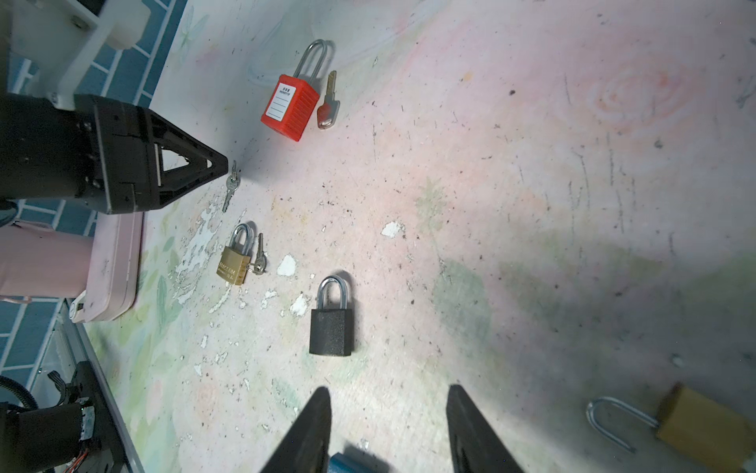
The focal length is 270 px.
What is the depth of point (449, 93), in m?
0.18
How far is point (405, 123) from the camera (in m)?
0.19
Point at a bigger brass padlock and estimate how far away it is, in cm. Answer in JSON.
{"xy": [694, 422], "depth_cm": 9.5}
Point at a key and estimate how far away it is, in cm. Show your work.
Position in the image: (234, 179)
Opposite edges: (223, 212), (236, 170)
Size in pixels = sqrt((236 - 223)^2 + (212 - 170)^2) = 44 px
True size ≈ 4.6 cm
Depth = focal length * true size / size in pixels = 270 * 4.6 / 44 = 28.2 cm
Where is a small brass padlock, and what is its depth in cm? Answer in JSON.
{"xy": [232, 267], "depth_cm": 24.8}
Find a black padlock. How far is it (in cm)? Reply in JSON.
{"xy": [332, 322], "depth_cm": 17.7}
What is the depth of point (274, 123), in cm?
23.9
